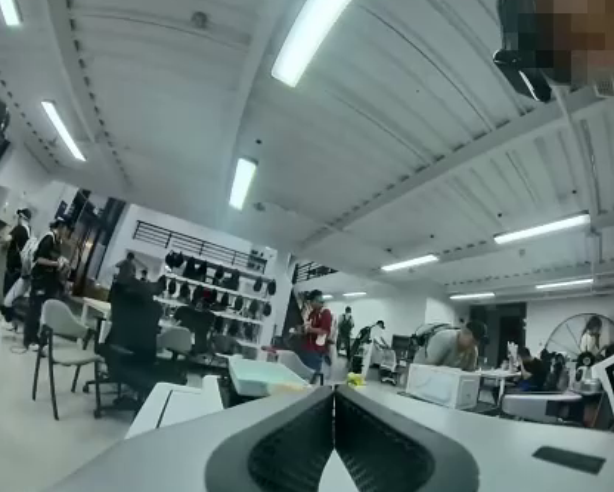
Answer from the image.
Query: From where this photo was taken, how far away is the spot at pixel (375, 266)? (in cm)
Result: 479.9
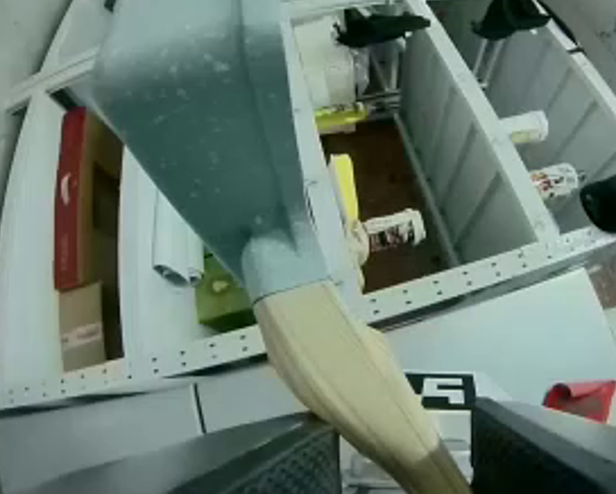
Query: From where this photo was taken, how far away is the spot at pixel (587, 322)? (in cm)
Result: 56.3
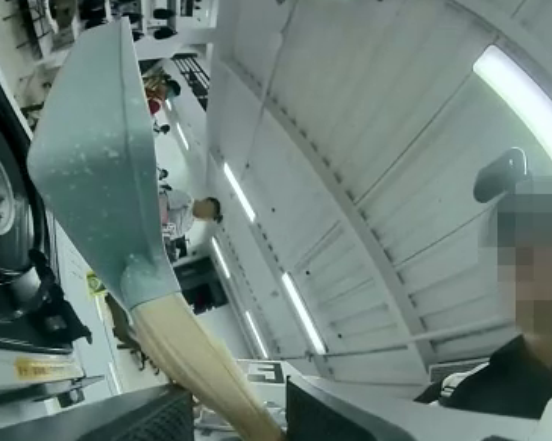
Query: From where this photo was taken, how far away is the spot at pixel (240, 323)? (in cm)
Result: 456.1
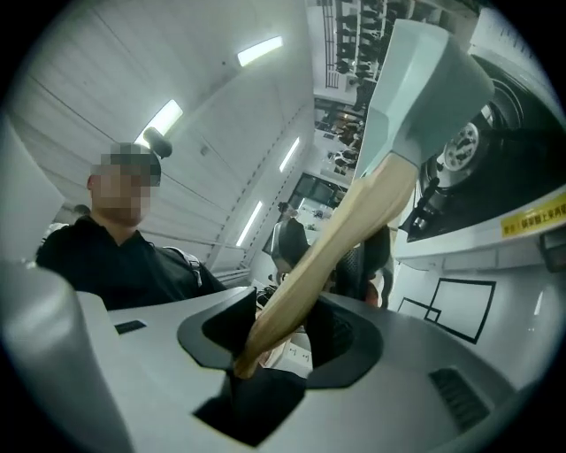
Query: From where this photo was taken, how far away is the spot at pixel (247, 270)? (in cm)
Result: 406.2
